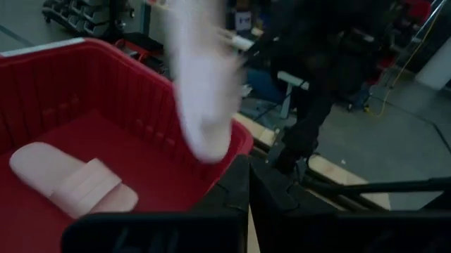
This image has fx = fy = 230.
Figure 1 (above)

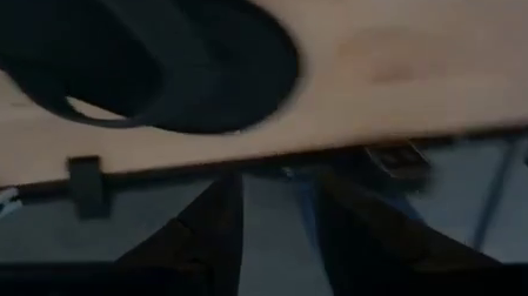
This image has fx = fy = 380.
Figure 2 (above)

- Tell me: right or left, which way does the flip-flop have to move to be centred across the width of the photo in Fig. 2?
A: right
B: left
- A
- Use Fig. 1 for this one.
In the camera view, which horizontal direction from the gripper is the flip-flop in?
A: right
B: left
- B
